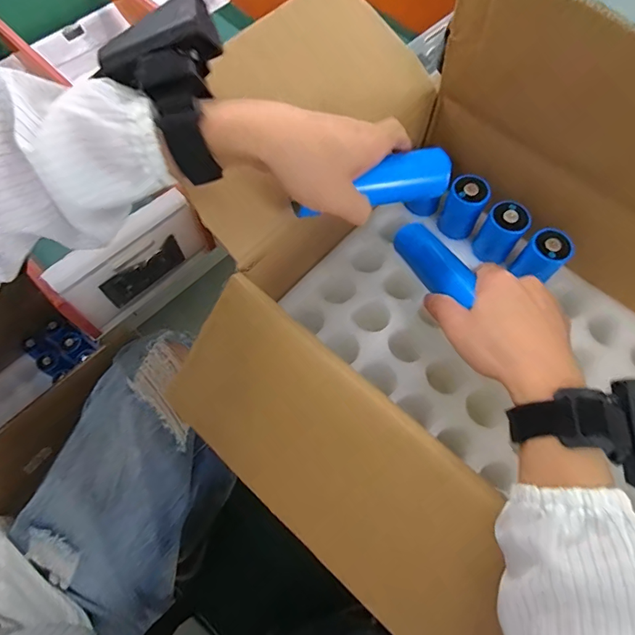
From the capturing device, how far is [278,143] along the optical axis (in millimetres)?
275

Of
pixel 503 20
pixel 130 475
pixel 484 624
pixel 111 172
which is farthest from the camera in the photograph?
pixel 130 475

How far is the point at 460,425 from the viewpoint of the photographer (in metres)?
0.43

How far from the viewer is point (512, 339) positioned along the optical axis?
0.992 ft

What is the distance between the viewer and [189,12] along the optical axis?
24.6cm

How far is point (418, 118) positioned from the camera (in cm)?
44.6

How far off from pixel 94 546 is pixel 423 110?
1.986 feet

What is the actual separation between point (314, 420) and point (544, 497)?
15.9cm

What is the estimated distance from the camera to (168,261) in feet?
1.80

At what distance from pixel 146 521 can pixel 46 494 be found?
0.12 metres

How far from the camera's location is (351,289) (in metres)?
0.48

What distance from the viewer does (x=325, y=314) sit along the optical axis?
1.529 ft

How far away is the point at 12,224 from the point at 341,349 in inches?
11.51

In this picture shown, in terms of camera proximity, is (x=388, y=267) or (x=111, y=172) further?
(x=388, y=267)

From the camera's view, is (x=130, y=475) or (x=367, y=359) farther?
(x=130, y=475)

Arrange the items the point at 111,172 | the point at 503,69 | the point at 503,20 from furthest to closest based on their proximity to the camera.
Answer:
the point at 503,69 > the point at 503,20 > the point at 111,172

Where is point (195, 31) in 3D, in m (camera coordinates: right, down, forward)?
(-0.068, -0.161, 0.247)

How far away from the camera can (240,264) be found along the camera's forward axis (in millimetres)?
365

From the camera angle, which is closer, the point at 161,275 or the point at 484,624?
the point at 484,624

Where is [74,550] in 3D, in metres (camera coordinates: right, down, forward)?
(-0.278, 0.267, 0.504)

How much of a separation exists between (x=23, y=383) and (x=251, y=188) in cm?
78.5

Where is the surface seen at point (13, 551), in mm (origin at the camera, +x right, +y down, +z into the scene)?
(-341, 262, 493)

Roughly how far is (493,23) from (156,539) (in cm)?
65.0
